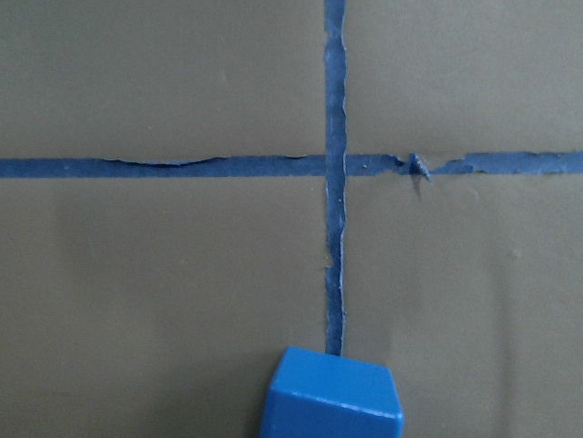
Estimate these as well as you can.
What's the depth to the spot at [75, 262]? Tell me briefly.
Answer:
Looking through the camera, the spot at [75, 262] is about 8.4 inches away.
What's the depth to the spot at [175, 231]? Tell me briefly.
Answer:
Looking through the camera, the spot at [175, 231] is about 8.1 inches away.
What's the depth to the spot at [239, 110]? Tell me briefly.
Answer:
Looking through the camera, the spot at [239, 110] is about 8.0 inches away.
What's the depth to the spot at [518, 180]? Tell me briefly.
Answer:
Looking through the camera, the spot at [518, 180] is about 7.5 inches away.
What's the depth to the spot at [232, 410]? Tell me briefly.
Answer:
Looking through the camera, the spot at [232, 410] is about 8.0 inches away.
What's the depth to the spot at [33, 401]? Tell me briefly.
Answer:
Looking through the camera, the spot at [33, 401] is about 8.5 inches away.
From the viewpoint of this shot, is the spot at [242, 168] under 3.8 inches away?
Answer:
nope
